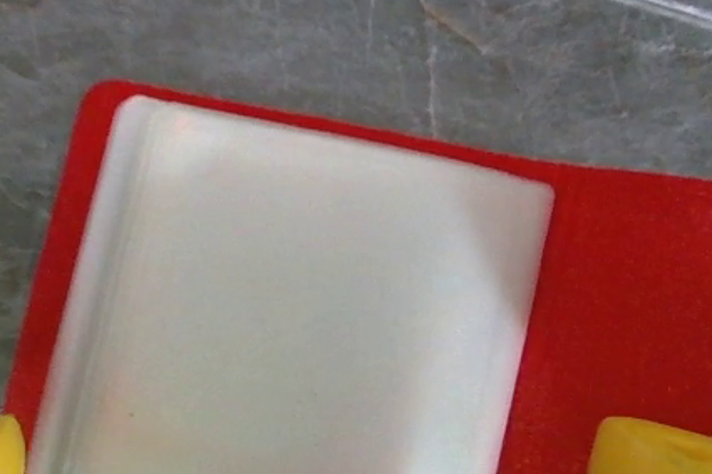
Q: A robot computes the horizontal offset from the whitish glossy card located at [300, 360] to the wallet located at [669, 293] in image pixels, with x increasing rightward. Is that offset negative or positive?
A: positive
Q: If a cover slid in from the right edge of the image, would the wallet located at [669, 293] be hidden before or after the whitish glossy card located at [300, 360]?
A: before
